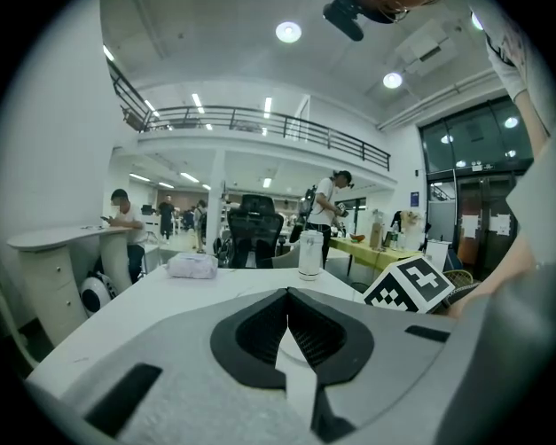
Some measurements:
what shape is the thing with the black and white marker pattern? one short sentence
It looks like a cube.
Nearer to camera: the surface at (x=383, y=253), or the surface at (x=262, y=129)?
Pretty sure it's the surface at (x=383, y=253).
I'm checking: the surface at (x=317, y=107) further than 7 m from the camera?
no
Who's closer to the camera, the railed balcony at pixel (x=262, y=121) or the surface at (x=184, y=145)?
Should be the surface at (x=184, y=145).
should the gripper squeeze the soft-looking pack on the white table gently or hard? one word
Gently
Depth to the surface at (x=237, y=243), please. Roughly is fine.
1.2 m, roughly.
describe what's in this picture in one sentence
A gripper points at a white table in a bright, high-ceilinged workspace with an office chair, several people and a railed upper level in the background.
